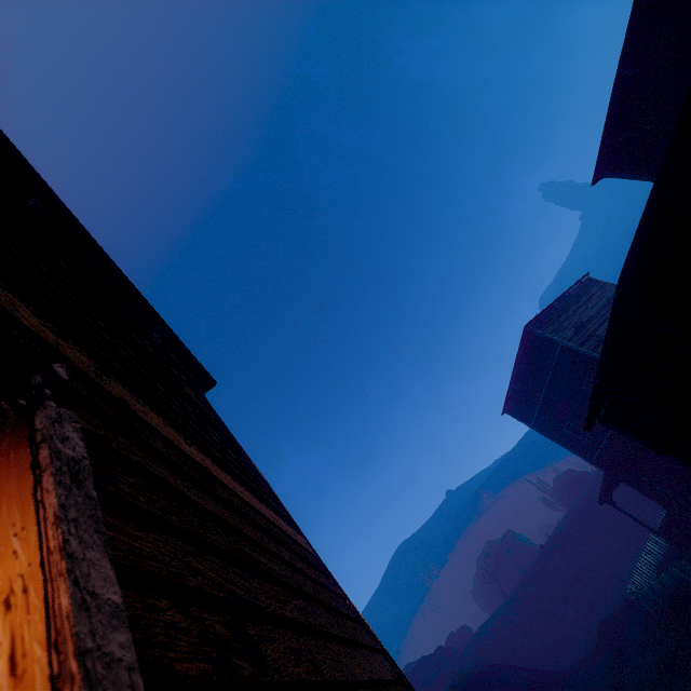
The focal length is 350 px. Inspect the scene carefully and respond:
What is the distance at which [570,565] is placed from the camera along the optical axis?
3222cm

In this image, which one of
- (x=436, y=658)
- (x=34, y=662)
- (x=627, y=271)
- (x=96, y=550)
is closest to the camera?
(x=34, y=662)

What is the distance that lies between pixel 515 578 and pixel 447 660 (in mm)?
13439

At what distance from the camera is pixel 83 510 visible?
18.1 inches

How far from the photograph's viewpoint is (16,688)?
29 centimetres

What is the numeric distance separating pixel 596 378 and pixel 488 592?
51520 mm

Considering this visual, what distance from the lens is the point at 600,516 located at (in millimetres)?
34594

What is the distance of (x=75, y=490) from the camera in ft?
1.56

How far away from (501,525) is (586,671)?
49004mm

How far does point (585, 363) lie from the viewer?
19.4 m

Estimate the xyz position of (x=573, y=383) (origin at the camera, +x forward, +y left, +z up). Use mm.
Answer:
(20578, -13601, -2283)

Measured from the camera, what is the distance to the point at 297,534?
3064 millimetres

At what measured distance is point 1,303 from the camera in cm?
104

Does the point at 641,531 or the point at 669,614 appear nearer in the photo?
the point at 669,614

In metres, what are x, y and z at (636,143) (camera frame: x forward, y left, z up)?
(10.77, -9.07, 6.31)

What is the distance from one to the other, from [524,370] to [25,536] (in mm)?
25708

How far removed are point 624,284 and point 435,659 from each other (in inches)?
1717

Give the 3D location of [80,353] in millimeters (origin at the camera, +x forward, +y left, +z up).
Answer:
(1362, 1045, -32)

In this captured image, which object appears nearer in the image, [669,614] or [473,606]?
[669,614]

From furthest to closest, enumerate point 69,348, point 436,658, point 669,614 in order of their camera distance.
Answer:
point 436,658 → point 669,614 → point 69,348

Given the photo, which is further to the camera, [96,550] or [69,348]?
[69,348]

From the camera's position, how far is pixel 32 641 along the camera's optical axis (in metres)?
0.31

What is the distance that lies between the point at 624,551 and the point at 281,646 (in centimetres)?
4185
